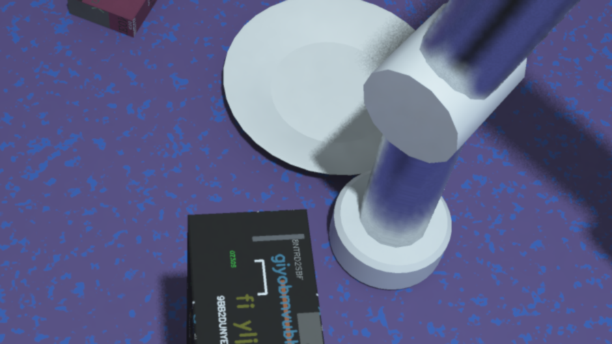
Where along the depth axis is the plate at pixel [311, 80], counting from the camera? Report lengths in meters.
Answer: approximately 0.791 m
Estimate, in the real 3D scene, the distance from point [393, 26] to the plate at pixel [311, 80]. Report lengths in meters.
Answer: approximately 0.086 m
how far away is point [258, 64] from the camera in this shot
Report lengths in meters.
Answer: approximately 0.787 m
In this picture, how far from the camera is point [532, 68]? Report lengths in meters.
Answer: approximately 0.827 m
